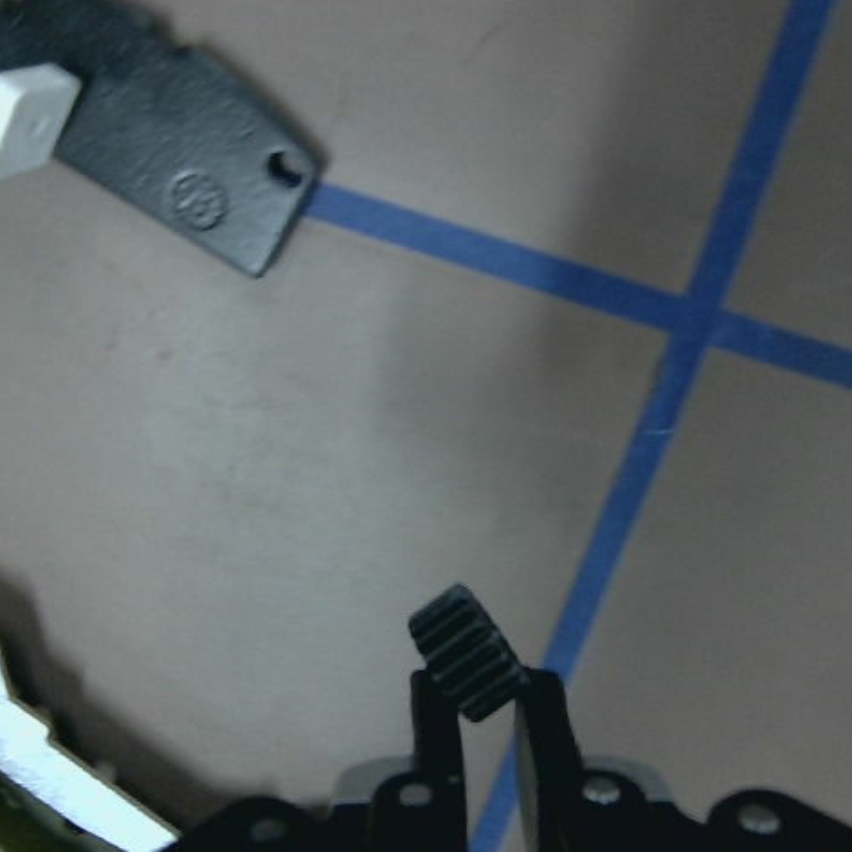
- When the flat black bracket seen at [154, 159] is dragged toward the photo's centre, which side of it leads, right or left?
- right
- If the centre marker had to be moved to sit on the flat black bracket seen at [154, 159], should the marker go left or right?
- left
- Viewed upside down, would the small black bearing gear seen at [463, 652] look lower in the photo than the flat black bracket seen at [154, 159]?
- no
